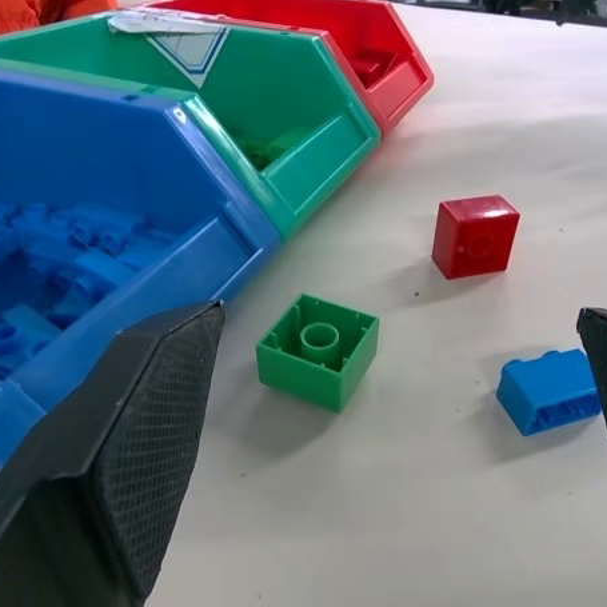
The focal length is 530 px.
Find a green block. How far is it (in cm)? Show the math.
Location: (318, 351)
Edge pixels: (297, 395), (334, 304)
Size in pixels = √((334 − 297)² + (395 − 304)²) = 98 px
Real size ≈ 3.5 cm
Depth = focal length × real size / size in pixels = 530 × 3.5 / 98 = 18.9 cm
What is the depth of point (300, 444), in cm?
17.3
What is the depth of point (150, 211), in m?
0.214
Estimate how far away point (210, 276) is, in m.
0.184
